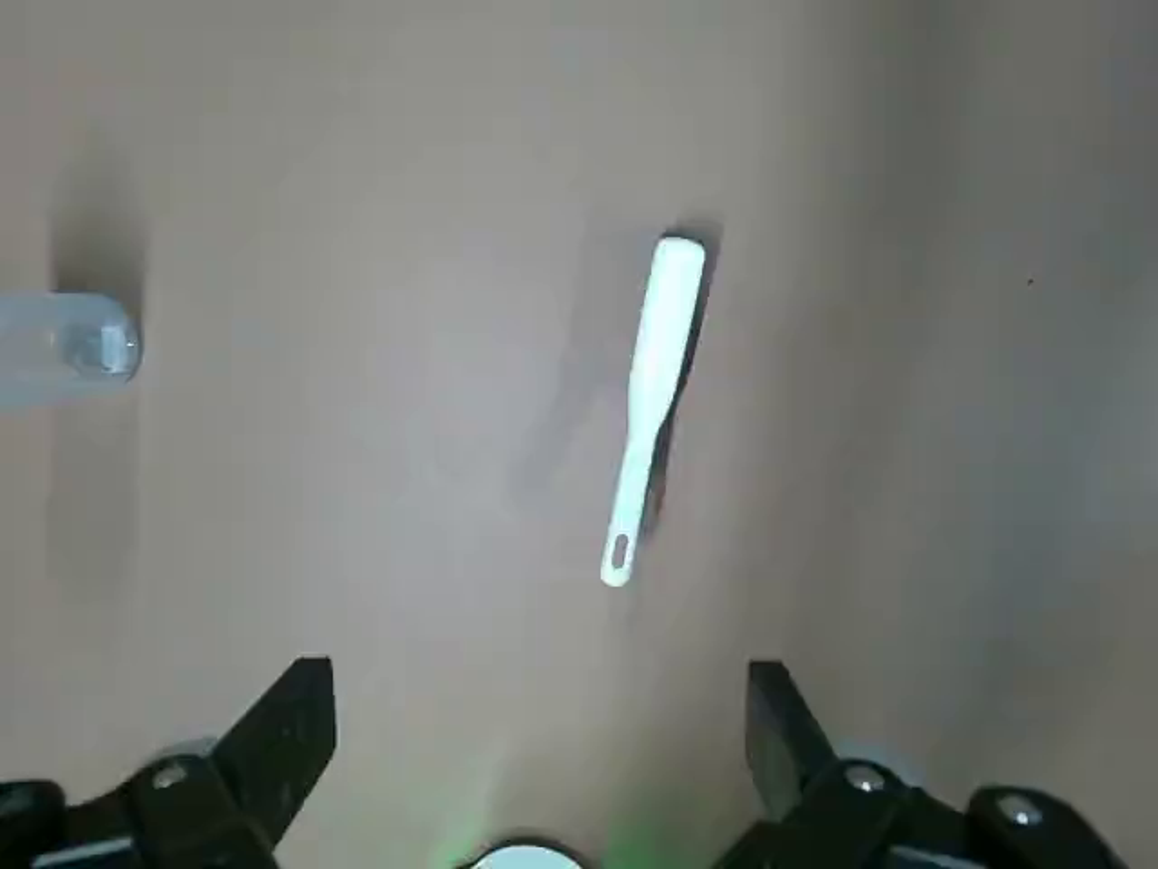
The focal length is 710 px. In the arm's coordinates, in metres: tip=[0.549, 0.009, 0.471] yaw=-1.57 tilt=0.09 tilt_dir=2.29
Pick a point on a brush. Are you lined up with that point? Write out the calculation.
Brush: at (652, 406)
Going straight down, the gripper lands at: (618, 403)
Offset right in the image ≈ 0.029 m
Offset up in the image ≈ 0.004 m
Image right, in the arm's axes = (cos(yaw), sin(yaw)) = (cos(-1.57), sin(-1.57)) = (0.001, -1.000)
Image up, in the arm's axes = (-sin(yaw), cos(yaw)) = (1.000, 0.001)
Move = offset right × image right + offset up × image up = 0.029 × (0.001, -1.000) + 0.004 × (1.000, 0.001) = (0.004, -0.029) m
Goal = tip + move = (0.549, 0.009) + (0.004, -0.029) = (0.553, -0.020) m
Distance to move = √(0.004² + (-0.029)²) = 0.029 m
Lined up (within 0.02 m)? 0.029 ≥ 0.02, so no
